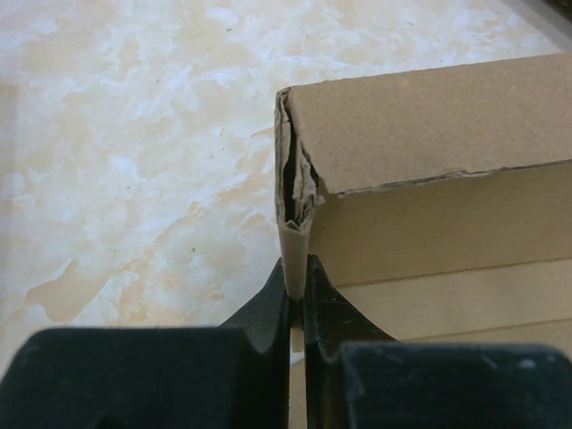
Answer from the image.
The camera sees pixel (518, 22) at a depth of 11 inches.
From the viewpoint of this photo, pixel (421, 291) is 7 inches away.
Seen from the camera, pixel (255, 93) lies at a depth of 10 inches.
In camera coordinates, pixel (202, 62) has a depth of 10 inches.
Of the two, pixel (559, 207) and pixel (5, 393), the farther is pixel (559, 207).
